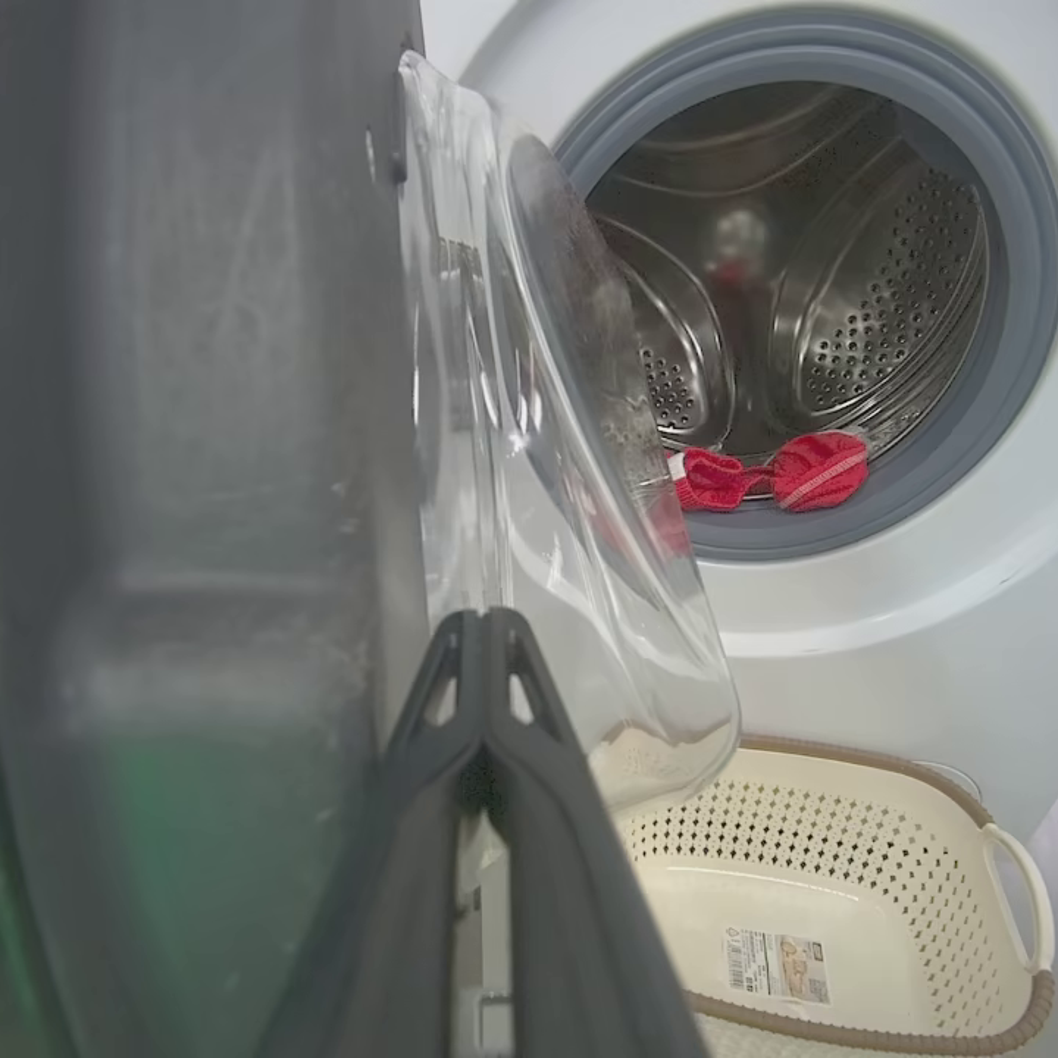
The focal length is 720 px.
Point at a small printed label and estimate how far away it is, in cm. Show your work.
Location: (772, 960)
Edges: (726, 957), (826, 973)
Span in the image = sqrt((826 - 726)^2 + (973 - 957)^2) = 101 px
Physical span: about 8.2 cm
Distance from the camera = focal length * physical span / span in the image = 720 * 8.2 / 101 = 58.5 cm
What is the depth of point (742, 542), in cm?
54.9
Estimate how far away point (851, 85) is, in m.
0.38
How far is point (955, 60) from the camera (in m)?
0.35
